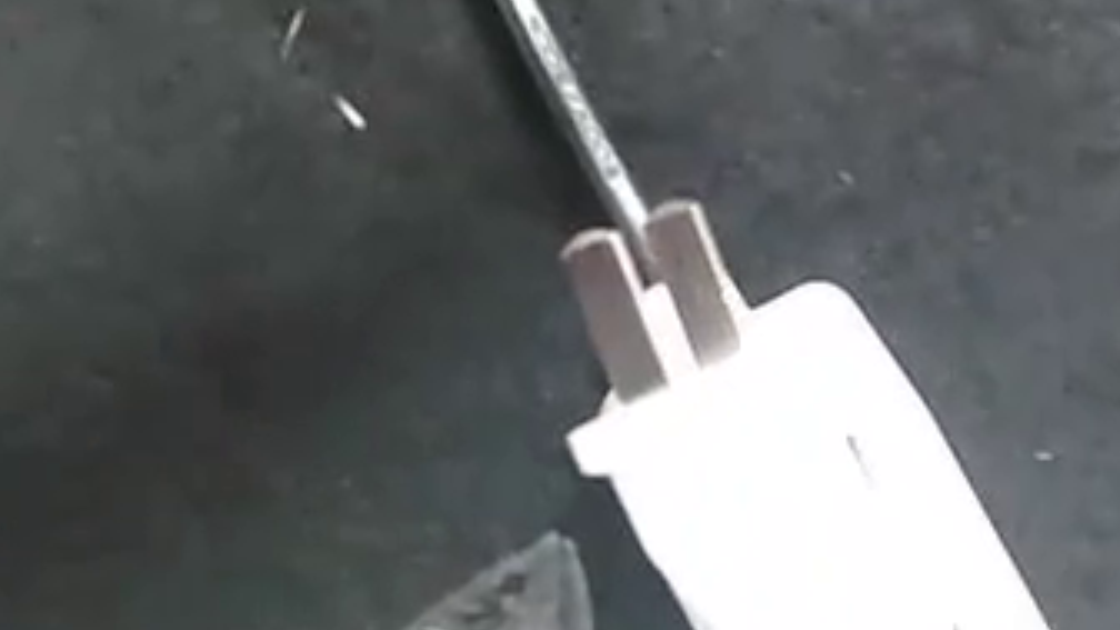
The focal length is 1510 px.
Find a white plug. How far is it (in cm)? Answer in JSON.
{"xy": [828, 548], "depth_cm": 14.8}
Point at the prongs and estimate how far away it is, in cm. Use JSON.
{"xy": [698, 285], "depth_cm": 14.5}
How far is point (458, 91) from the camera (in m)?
0.160
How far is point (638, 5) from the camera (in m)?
0.166
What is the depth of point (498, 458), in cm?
15.8
